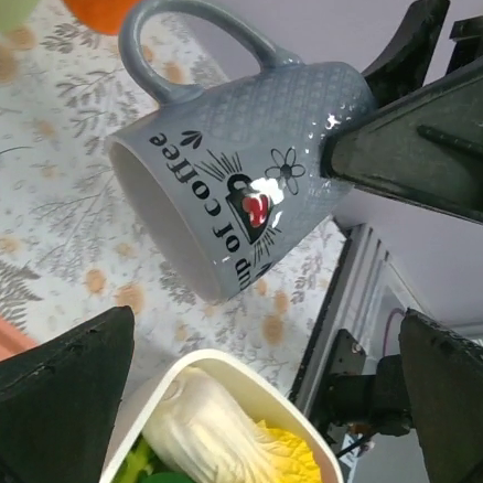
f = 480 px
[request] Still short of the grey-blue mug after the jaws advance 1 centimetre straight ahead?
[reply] yes
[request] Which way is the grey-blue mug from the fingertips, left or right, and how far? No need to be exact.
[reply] 1 centimetre left
